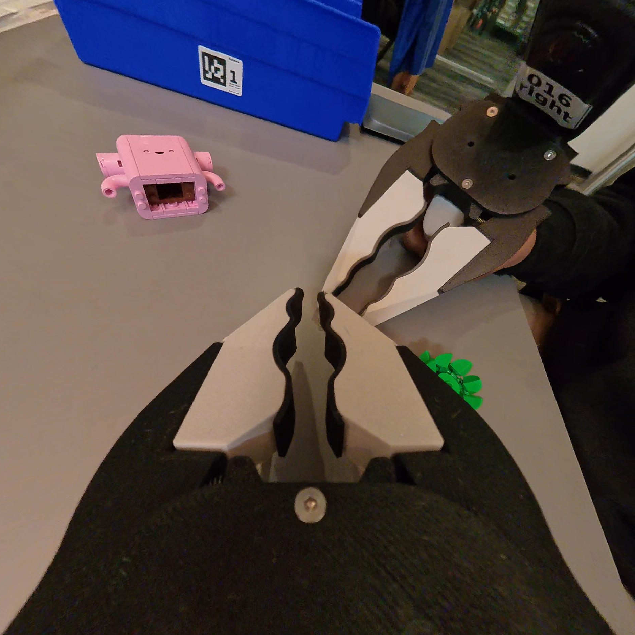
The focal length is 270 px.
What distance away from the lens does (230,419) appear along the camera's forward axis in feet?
0.228

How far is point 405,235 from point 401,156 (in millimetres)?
79

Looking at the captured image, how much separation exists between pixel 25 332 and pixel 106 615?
166 mm

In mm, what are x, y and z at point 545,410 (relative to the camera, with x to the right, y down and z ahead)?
(177, 72, 214)

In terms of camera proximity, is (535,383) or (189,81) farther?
(189,81)

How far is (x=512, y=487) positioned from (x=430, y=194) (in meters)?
0.172

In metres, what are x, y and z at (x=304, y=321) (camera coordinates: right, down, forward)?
(-0.009, 0.003, 0.193)

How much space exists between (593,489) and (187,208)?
14.11 inches

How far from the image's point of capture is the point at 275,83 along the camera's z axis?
272 millimetres

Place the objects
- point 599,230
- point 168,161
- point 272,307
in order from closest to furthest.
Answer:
point 272,307, point 168,161, point 599,230

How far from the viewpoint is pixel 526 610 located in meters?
0.039

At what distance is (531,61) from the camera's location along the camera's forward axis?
120 millimetres

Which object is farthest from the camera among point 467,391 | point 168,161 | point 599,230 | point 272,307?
point 599,230

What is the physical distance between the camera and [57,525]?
11.2 centimetres

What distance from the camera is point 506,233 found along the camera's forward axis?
157mm

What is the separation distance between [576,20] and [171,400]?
175 mm

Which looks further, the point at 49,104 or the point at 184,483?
the point at 49,104

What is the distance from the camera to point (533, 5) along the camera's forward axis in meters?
3.715

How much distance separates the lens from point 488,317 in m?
0.248

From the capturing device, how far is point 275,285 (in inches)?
7.94

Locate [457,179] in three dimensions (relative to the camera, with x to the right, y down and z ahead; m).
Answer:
(0.081, -0.081, 0.159)

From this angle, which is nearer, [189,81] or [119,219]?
[119,219]

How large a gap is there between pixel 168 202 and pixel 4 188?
99 millimetres
